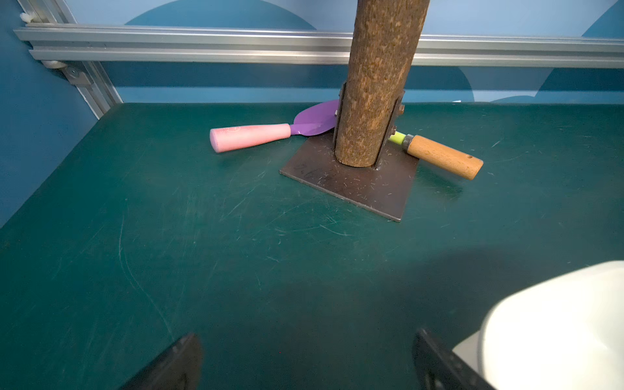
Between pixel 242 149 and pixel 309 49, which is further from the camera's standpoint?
pixel 309 49

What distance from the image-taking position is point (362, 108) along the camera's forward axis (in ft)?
0.644

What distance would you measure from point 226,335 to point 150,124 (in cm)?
29.5

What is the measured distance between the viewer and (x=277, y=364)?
0.141 meters

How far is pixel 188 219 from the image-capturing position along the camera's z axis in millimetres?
208

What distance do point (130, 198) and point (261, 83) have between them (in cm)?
24.2

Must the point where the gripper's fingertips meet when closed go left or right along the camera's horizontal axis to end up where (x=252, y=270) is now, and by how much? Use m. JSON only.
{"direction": "left", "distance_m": 0.047}

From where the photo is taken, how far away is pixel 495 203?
23.6 cm

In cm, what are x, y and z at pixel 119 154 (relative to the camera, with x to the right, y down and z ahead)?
(-22.9, -5.7, 26.4)

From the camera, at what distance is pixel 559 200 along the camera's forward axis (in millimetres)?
243

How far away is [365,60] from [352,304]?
0.589ft

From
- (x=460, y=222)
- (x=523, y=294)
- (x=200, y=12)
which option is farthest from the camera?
(x=200, y=12)

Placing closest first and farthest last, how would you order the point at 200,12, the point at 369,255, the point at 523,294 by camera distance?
1. the point at 523,294
2. the point at 369,255
3. the point at 200,12

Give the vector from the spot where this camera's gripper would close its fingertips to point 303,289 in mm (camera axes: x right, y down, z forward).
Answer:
(-4, 13, 76)

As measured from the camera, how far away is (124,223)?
20.5 centimetres

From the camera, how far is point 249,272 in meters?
0.179

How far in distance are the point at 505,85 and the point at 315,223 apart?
41.8cm

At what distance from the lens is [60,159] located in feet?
0.917

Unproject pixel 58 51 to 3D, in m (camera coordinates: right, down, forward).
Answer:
(-0.306, -0.175, 0.267)

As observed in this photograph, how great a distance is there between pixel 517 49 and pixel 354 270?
0.399 meters

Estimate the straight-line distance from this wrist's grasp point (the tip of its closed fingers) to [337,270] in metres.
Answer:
0.090

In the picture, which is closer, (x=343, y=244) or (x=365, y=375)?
(x=365, y=375)

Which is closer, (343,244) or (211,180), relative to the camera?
(343,244)

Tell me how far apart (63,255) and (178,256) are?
0.097 m

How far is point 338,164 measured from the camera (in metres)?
0.254

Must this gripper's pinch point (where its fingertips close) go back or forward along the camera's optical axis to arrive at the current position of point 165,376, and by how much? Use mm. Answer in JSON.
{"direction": "back", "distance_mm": 26}

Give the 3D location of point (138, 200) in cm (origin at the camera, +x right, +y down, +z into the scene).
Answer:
(-17.3, -0.3, 22.1)
